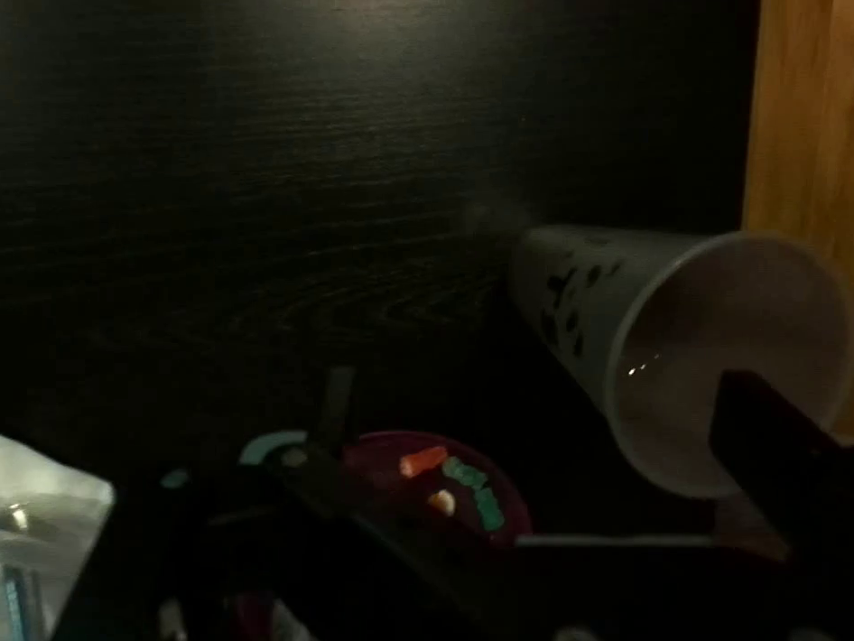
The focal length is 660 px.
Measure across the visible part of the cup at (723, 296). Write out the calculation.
True size: about 8.7 cm
Endpoints: (588, 395), (797, 243)
Apparent size = sqrt((797 - 588)^2 + (395 - 243)^2) = 258 px
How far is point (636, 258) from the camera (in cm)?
24.8
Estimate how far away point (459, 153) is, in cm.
37.0
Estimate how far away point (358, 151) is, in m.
0.360
